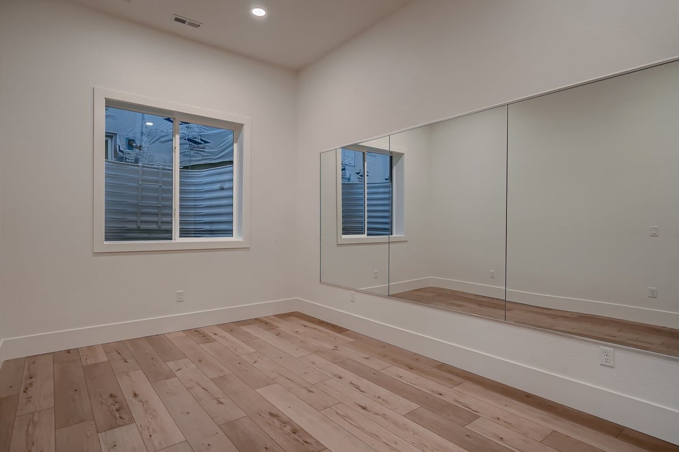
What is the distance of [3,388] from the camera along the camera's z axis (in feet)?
7.87

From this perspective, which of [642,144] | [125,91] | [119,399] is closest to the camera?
[642,144]

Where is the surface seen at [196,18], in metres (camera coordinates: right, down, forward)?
(-1.33, -1.94, 3.42)

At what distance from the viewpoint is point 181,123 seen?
396 centimetres

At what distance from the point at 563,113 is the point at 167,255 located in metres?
3.56

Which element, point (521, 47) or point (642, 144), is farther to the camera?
point (521, 47)

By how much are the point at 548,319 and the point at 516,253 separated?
1.47ft

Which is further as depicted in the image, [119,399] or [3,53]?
[3,53]

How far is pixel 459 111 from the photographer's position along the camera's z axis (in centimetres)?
281

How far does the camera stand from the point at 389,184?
336 centimetres

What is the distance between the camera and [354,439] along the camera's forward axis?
185 cm

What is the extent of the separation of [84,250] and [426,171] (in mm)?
3064

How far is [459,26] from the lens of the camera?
110 inches

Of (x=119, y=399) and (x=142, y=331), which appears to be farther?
(x=142, y=331)

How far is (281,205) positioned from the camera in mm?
4508

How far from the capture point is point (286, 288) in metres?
4.56

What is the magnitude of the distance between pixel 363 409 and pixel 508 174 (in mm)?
1777

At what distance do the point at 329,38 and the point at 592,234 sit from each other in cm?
306

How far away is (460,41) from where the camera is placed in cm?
279

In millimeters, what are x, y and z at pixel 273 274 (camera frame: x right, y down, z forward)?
(-804, 581, 4430)

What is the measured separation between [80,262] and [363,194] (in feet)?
8.66

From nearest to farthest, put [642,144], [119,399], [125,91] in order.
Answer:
[642,144] < [119,399] < [125,91]

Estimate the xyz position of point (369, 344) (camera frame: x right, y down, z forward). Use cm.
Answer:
(28, 109, 337)
